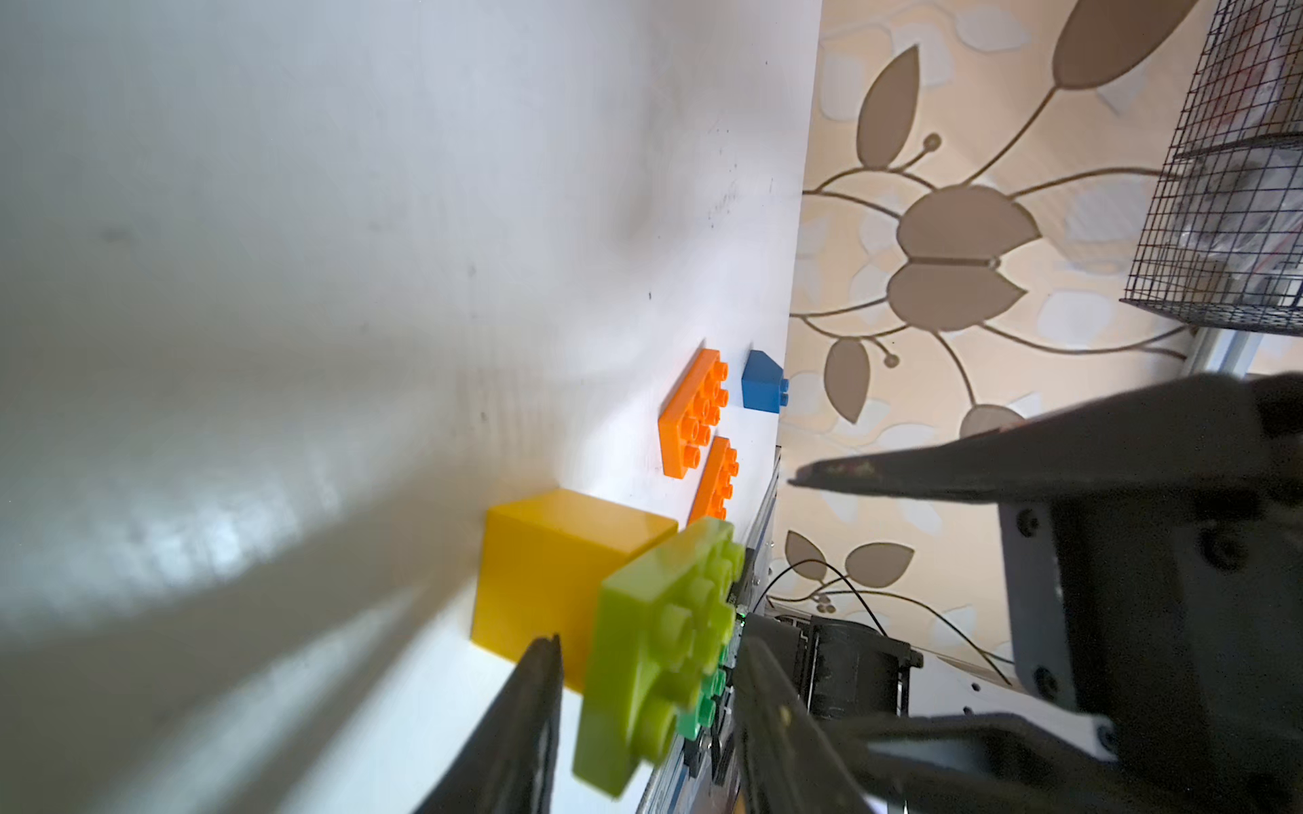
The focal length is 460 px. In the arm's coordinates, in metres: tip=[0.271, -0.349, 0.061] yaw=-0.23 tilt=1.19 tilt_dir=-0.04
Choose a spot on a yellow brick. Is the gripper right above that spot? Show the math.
Yellow brick: pixel (550, 571)
Spot straight below the gripper: (588, 641)
Error right in the image: about 0.002 m
Error up in the image: about 0.013 m
Image right, in the arm's axes = (cos(yaw), sin(yaw)) = (cos(-0.23), sin(-0.23)) = (0.974, -0.228)
Image up, in the arm's axes = (-sin(yaw), cos(yaw)) = (0.228, 0.974)
Move = error right * image right + error up * image up = 0.002 * (0.974, -0.228) + 0.013 * (0.228, 0.974) = (0.005, 0.012) m
New position = tip + move = (0.271, -0.349) + (0.005, 0.012) = (0.276, -0.337) m
Distance to move = sqrt(0.005^2 + 0.012^2) = 0.013 m
Lined up (within 0.02 m)? 0.013 < 0.02, so yes
